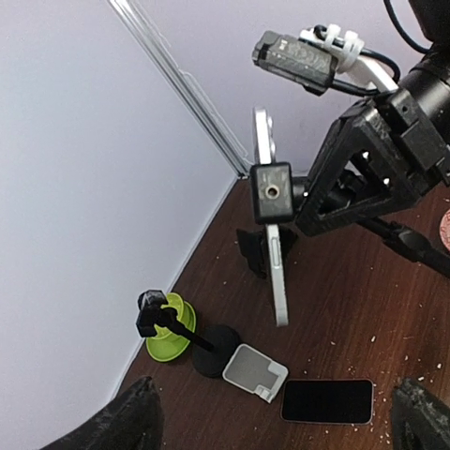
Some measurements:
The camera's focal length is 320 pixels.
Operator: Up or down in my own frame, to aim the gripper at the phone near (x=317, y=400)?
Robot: down
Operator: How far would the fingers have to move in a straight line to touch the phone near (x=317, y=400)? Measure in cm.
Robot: 41.4 cm
